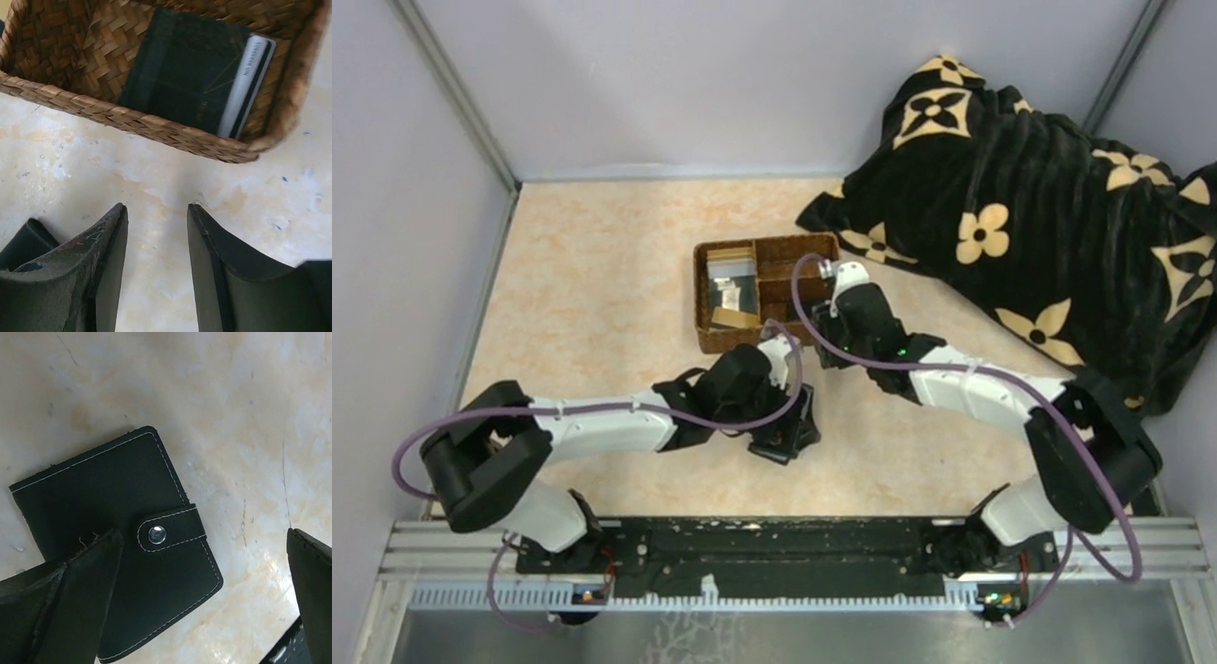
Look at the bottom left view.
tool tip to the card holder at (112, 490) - 2.0 inches
